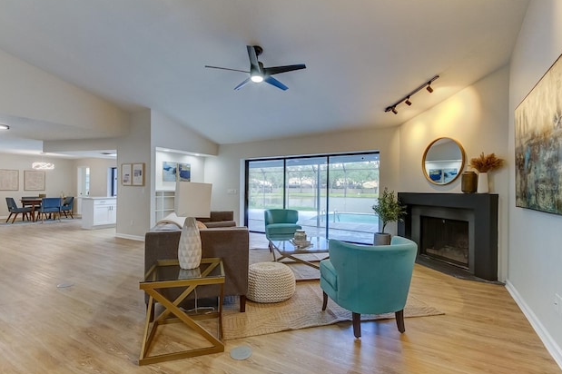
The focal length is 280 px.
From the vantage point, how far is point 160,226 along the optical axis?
3.12 metres

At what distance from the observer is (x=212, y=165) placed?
26.6 feet

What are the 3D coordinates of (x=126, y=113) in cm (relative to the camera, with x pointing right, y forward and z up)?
(-366, 655, 175)

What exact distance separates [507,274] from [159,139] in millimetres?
6717

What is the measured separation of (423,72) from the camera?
3685 millimetres

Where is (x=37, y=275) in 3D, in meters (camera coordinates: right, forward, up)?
(-3.42, 3.88, -1.24)

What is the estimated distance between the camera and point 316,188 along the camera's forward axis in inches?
270

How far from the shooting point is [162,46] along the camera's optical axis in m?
3.95

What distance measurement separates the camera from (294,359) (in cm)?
203

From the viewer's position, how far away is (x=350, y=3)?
2.73m

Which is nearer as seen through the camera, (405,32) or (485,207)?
(405,32)

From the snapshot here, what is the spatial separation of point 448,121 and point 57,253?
7194mm

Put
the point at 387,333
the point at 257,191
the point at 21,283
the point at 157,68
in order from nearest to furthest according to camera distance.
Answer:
the point at 387,333
the point at 21,283
the point at 157,68
the point at 257,191

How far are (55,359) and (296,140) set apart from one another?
5680mm

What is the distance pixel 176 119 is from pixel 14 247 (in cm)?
417

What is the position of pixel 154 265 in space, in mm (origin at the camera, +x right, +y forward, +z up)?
(-1155, 2527, -718)

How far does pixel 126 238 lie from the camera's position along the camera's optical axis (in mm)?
6559

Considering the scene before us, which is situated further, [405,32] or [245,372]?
[405,32]

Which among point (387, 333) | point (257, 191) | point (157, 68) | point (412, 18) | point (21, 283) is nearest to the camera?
point (387, 333)

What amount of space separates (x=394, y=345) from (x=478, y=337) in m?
0.77

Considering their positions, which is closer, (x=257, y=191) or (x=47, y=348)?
(x=47, y=348)

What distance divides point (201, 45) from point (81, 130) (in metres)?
4.09

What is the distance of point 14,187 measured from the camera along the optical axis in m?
10.3
